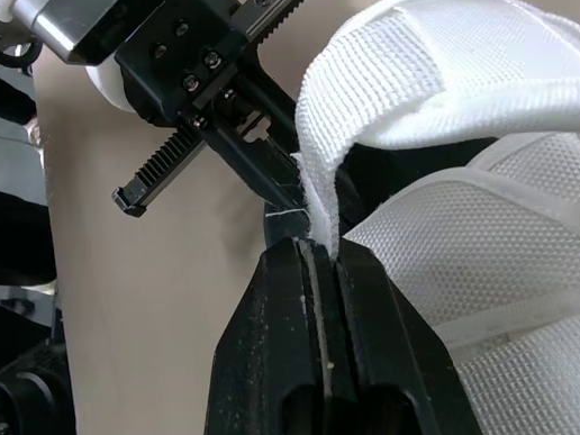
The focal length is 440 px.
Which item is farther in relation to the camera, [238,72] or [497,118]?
[238,72]

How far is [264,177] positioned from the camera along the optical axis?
14.5 cm

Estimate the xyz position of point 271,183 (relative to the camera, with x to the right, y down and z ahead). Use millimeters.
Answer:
(-6, -11, 144)

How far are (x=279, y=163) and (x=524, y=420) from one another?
98mm

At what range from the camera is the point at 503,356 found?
3.23 inches

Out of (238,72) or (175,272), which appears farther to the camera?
(175,272)

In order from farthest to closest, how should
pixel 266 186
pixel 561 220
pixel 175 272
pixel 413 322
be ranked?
1. pixel 175 272
2. pixel 266 186
3. pixel 561 220
4. pixel 413 322

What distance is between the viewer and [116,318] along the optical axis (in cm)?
24.1

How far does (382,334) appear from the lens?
0.063m

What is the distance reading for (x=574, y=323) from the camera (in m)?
0.087

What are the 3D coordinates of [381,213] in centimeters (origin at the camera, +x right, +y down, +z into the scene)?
(2.6, -0.1, 12.6)

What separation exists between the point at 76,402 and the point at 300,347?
0.762 feet

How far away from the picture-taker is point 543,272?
0.094 meters

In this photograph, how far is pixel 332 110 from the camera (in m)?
0.077

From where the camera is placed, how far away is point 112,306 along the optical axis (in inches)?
9.60

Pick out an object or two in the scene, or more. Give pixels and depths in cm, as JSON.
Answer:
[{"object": "white strap", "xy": [396, 82], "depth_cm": 7.3}]

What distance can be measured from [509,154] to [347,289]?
0.069 m
